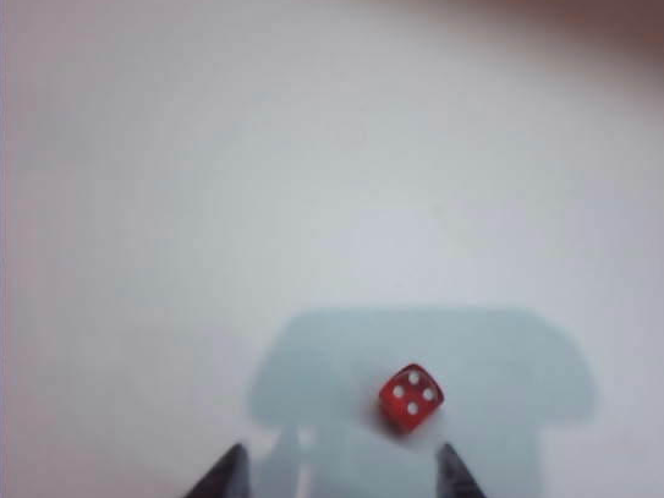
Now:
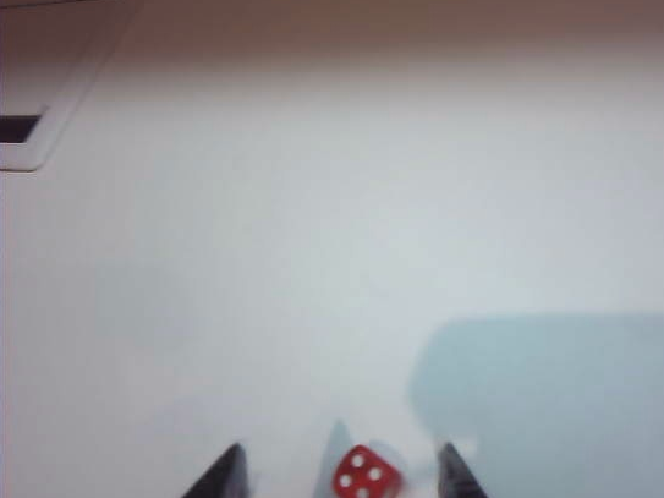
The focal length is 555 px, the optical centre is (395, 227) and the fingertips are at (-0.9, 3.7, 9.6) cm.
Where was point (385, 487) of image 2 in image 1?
[432, 409]
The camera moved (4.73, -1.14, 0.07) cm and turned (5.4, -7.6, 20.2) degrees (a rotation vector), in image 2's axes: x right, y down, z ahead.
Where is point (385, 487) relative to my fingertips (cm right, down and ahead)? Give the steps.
Match in image 1: (432, 409)
Lens distortion: small
With the camera's turn undone = (432, 409) rotated by (-5.4, 7.6, -20.2) degrees = (583, 434)
Disparity in x = 583 - 385 = 198 px
Pixels from centre = 583 - 395 = 188 px
Depth = (focal length × move right - pixels from centre × move ahead) / disparity = (555 × 4.73 - 188 × 0.07) / 198 = (2625.15 - 13.16) / 198 = 2611.99 / 198 = 13.2 cm
Right of the camera = (x - centre x) × depth / focal length = (385 - 395) × 13.2 / 555 = -0.2 cm
Down from the camera = (y - centre y) × depth / focal length = (487 - 227) × 13.2 / 555 = 6.2 cm
Offset = (right, down, depth) - fingertips = (-0.2, 6.2, 13.2) - (-0.9, 3.7, 9.6) = (0.7, 2.5, 3.6) cm
Would the fingertips close on that exact spot? no
